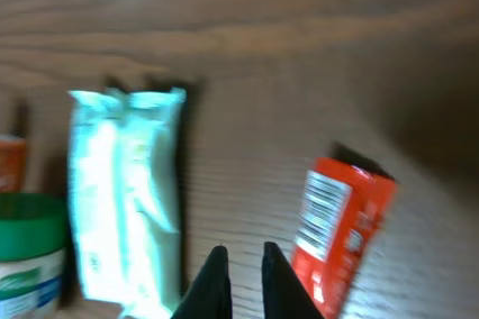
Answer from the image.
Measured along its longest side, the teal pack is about thirteen centimetres.
